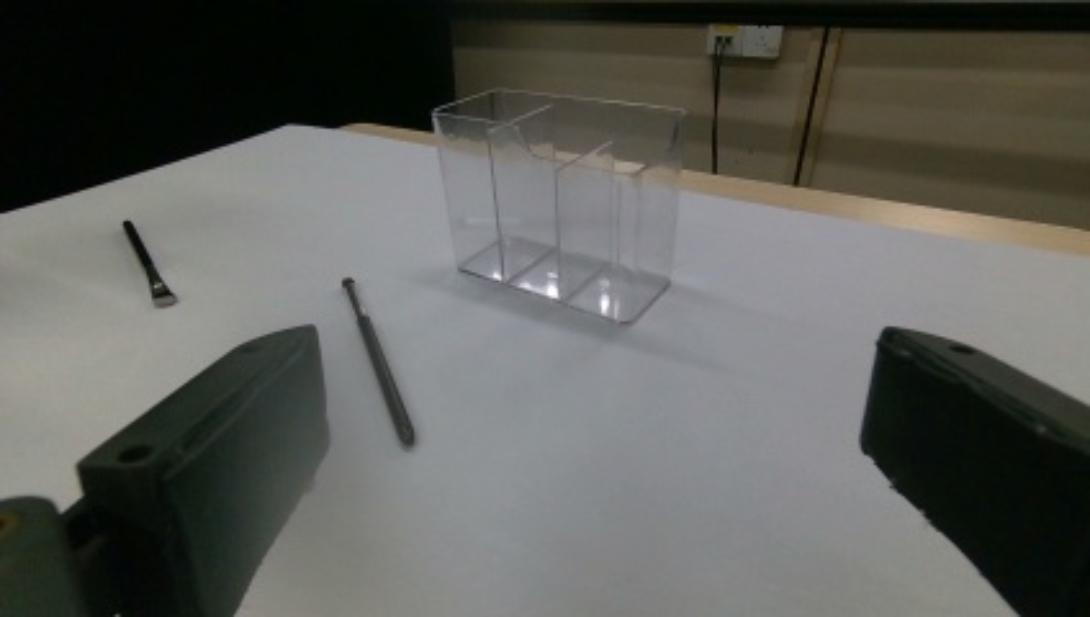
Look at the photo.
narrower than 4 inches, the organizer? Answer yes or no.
no
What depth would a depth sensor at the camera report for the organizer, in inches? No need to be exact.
approx. 11 inches
